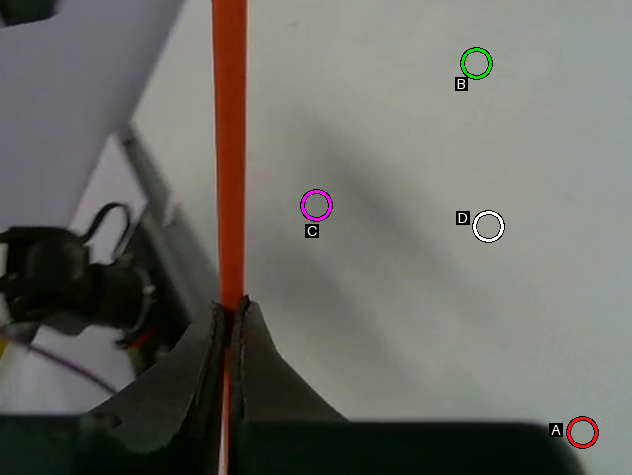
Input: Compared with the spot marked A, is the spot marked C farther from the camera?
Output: yes
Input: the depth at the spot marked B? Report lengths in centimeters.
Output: 34.9 cm
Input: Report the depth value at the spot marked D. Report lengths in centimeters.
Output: 31.9 cm
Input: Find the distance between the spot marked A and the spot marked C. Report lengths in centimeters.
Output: 23.0 cm
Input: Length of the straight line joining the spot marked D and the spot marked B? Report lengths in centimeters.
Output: 10.0 cm
